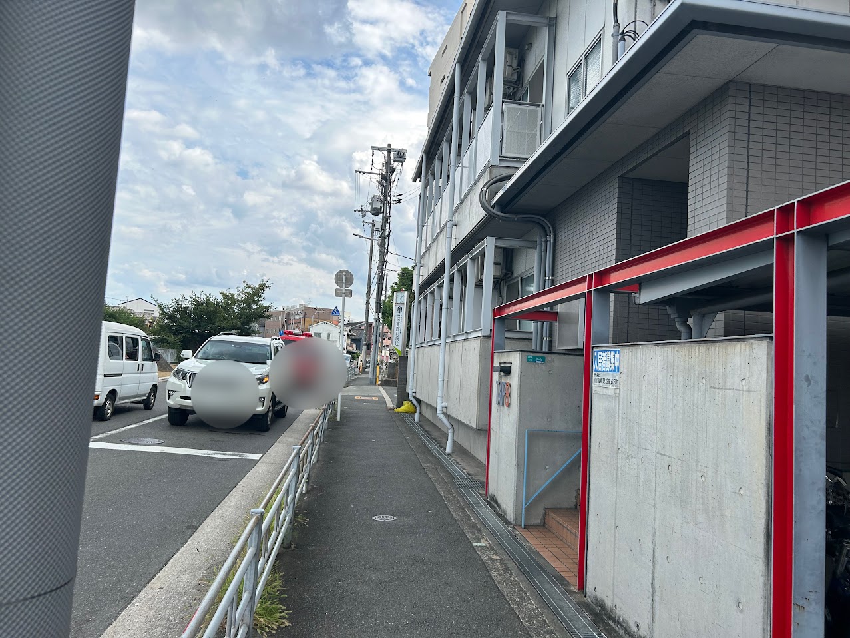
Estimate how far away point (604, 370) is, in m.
5.012
